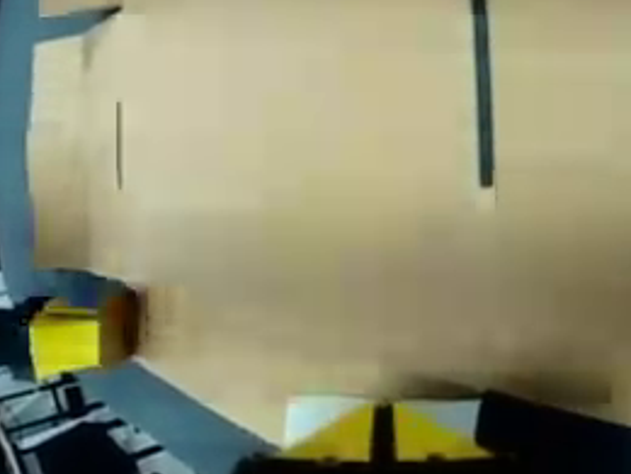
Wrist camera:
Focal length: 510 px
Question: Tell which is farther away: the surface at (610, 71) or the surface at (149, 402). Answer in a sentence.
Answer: I think the surface at (149, 402).

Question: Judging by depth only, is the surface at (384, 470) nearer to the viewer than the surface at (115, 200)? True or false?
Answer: True.

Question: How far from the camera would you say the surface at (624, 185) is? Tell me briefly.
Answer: 0.080 meters.

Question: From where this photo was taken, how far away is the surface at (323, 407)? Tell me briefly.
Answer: Close to 0.142 meters.

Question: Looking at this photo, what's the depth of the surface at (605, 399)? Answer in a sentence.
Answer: It's roughly 0.086 meters from the lens.

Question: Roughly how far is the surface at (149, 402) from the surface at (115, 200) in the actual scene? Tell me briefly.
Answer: Somewhere around 0.106 meters.

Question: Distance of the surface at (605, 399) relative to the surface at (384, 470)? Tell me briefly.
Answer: 0.047 meters or so.

